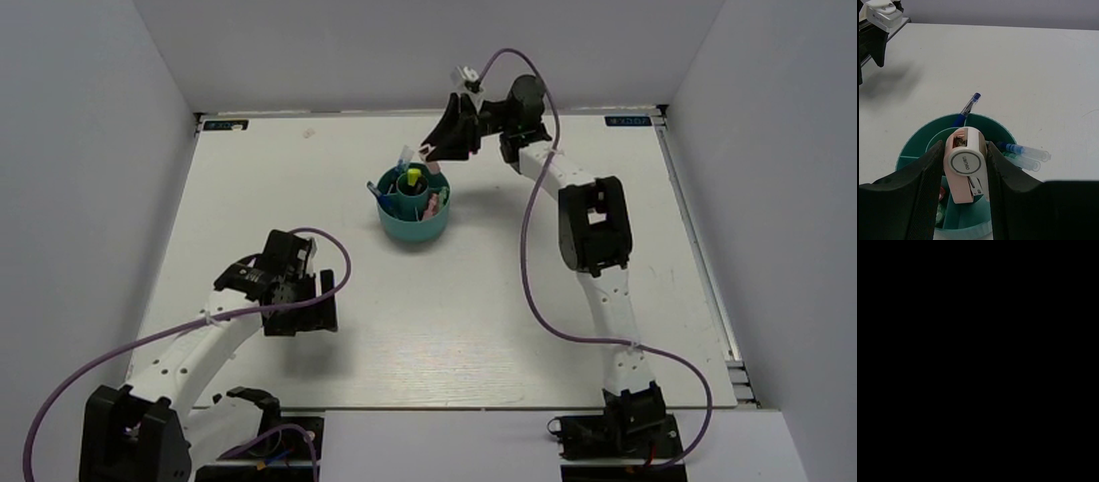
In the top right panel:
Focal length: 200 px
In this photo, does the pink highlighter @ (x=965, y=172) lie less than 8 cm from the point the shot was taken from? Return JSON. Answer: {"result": false}
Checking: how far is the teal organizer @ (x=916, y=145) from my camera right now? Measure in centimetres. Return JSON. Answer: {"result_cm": 26.4}
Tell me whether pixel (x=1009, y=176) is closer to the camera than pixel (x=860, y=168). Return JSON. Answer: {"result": true}
